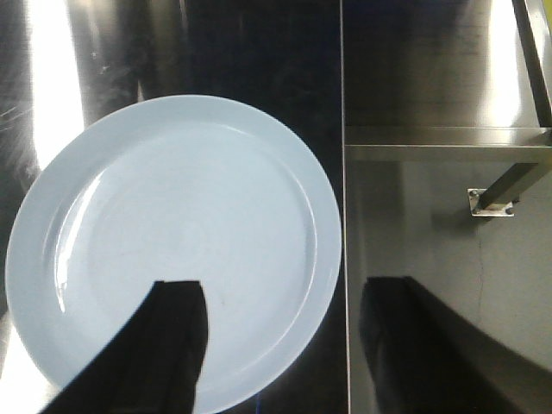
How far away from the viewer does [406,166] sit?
1109mm

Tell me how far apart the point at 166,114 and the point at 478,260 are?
36.51 inches

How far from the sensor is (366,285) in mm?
109

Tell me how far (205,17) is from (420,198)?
2.815 feet

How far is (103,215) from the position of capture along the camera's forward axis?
10.54 inches

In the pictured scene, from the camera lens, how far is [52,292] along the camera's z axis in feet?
0.802

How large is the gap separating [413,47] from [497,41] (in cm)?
15.2

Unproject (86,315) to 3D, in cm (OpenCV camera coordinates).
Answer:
(-10.6, 6.8, 24.2)

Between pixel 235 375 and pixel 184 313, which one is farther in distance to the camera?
pixel 235 375

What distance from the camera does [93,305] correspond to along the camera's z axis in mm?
245

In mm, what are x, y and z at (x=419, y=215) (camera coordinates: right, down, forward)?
(348, 52, 1054)

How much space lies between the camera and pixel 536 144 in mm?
697

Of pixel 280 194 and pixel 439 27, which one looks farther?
pixel 439 27

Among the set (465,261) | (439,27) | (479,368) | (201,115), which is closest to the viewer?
(479,368)

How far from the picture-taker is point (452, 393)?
7.1 centimetres

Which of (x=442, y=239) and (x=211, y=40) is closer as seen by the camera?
(x=211, y=40)

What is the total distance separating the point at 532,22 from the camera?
2.585 ft

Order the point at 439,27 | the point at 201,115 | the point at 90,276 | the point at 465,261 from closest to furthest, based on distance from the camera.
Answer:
the point at 90,276
the point at 201,115
the point at 439,27
the point at 465,261

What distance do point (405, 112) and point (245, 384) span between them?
638 millimetres

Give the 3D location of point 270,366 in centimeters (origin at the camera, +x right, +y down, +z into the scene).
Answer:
(-0.3, 8.7, 21.8)

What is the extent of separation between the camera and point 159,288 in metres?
0.104

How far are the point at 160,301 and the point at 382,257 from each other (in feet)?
3.227

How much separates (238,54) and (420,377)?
0.276 meters
